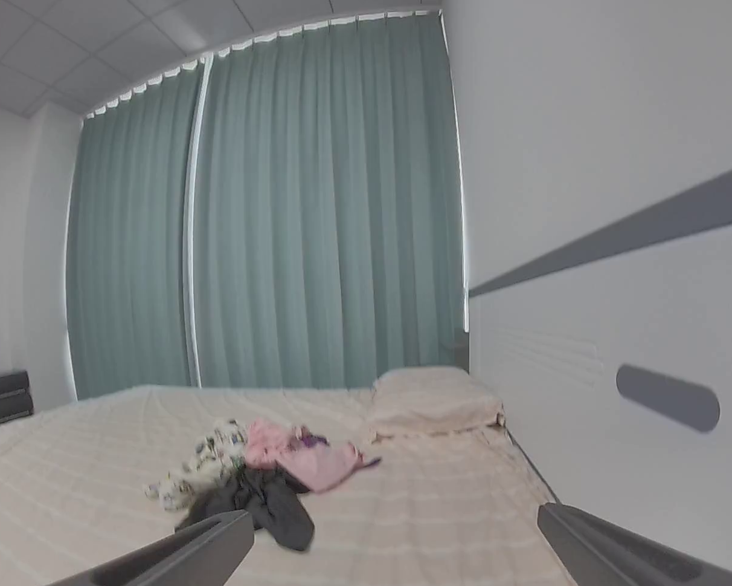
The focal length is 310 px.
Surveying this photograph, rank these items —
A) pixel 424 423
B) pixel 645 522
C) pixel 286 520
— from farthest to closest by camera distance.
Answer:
pixel 424 423
pixel 286 520
pixel 645 522

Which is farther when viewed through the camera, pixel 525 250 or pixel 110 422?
pixel 110 422

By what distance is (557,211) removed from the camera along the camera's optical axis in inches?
20.72

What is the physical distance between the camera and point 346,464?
63.9cm

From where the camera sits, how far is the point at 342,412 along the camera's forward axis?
1.084 meters

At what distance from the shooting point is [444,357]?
183.6cm

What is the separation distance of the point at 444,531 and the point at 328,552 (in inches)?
7.76

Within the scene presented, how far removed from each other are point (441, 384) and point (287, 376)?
46.23 inches

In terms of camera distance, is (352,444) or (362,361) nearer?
(352,444)

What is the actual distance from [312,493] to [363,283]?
141.2cm

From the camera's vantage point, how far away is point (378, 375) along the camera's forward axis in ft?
6.074

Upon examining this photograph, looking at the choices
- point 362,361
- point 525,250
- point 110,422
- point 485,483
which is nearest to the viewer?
point 485,483

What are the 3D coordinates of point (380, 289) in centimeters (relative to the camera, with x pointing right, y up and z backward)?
(8.7, 2.3, -187.4)

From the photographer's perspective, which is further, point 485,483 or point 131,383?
point 131,383

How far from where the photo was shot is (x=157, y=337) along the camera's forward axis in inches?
82.62

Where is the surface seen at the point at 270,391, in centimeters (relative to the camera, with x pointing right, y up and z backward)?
(-48.9, -48.4, -150.1)

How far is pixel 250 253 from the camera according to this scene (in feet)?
6.575

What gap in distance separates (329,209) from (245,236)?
57.9 centimetres

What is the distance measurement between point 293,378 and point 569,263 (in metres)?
1.765

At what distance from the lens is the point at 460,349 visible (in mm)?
1527

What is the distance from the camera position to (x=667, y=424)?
209 mm

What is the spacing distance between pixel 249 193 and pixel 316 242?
59.2cm

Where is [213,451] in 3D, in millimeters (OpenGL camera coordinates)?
(-376, -364, -649)
